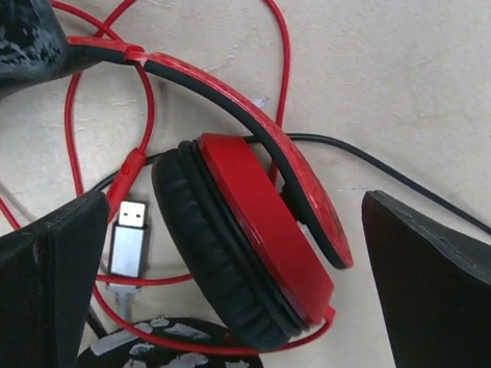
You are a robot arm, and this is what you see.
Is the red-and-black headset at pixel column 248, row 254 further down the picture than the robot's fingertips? yep
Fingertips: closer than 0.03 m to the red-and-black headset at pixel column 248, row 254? yep
